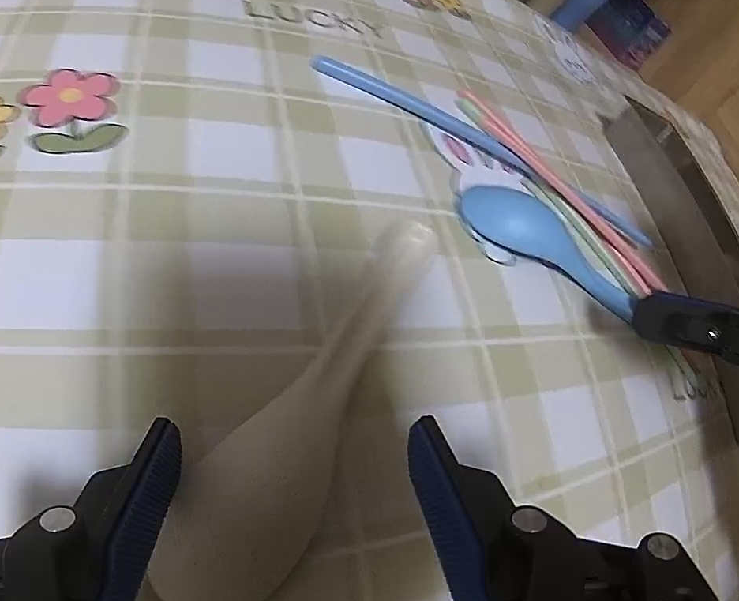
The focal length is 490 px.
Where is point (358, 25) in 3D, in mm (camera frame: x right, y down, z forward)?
(-1, -172, 272)

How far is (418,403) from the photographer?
162 millimetres

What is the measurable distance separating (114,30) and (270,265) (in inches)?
5.92

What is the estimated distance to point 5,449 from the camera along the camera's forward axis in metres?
0.097

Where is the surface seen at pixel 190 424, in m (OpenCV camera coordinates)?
(-0.049, 0.035, 0.125)

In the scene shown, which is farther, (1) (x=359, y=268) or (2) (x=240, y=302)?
(1) (x=359, y=268)

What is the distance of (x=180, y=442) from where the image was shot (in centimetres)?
11.4

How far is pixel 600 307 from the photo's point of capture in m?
0.237

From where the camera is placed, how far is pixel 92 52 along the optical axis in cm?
17.3

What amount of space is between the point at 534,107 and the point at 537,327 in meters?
0.196

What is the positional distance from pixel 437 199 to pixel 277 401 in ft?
0.403

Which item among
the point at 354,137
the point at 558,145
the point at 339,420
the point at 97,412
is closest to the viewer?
the point at 97,412

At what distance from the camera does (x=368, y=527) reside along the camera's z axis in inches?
5.28

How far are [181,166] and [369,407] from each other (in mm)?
109

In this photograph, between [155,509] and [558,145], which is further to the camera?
[558,145]

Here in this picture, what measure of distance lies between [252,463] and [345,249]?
8.7 cm

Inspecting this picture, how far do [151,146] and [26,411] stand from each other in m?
0.107

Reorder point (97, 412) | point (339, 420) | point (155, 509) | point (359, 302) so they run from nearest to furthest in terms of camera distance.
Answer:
point (155, 509), point (97, 412), point (339, 420), point (359, 302)

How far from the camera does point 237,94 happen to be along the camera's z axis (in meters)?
0.195

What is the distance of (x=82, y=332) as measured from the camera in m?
0.122

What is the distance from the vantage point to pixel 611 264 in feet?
0.849

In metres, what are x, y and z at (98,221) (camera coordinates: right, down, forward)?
(-0.088, -0.026, 0.140)

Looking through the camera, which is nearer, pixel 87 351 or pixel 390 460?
pixel 87 351
